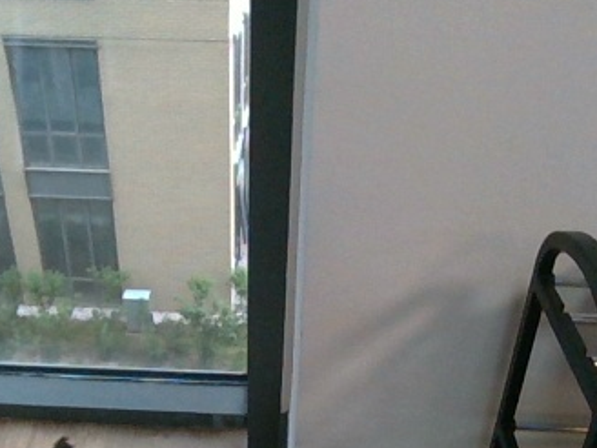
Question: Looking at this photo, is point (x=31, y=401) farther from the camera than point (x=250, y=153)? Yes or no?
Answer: yes

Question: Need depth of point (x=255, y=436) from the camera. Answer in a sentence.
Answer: It's about 1029 mm away.

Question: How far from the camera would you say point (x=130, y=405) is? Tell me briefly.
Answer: Around 1148 mm.

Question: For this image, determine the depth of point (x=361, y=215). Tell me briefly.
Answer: Somewhere near 604 mm.

